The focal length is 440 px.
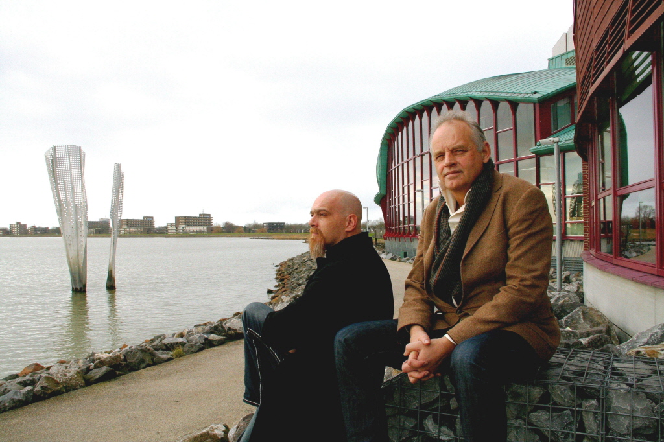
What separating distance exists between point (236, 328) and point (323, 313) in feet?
17.3

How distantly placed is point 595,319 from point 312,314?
3710 millimetres

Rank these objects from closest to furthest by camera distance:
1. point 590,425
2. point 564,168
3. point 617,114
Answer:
point 590,425 < point 617,114 < point 564,168

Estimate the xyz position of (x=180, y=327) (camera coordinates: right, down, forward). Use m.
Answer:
(-3.55, 2.50, 10.34)

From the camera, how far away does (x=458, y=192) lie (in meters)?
2.43

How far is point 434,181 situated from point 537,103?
22.2 ft

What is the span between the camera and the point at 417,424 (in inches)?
95.7

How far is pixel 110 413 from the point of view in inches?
152

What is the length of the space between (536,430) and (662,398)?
0.58 metres

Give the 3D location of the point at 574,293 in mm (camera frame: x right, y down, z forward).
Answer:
(4592, 1367, 8344)

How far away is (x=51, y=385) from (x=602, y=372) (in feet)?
15.9

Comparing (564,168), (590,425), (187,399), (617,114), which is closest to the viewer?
(590,425)

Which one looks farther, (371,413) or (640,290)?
(640,290)

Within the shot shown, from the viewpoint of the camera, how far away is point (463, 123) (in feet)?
7.93

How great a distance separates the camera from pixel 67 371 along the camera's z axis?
4711 mm

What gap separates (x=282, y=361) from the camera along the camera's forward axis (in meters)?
2.39

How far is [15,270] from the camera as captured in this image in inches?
1191

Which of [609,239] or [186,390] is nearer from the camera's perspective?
[186,390]

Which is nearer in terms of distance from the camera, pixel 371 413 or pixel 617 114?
pixel 371 413

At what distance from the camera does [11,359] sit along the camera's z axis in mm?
7980

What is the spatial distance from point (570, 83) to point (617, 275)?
14.4 m

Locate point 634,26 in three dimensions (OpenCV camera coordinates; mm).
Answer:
(2695, -1730, 3932)

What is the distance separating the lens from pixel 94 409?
13.1 feet
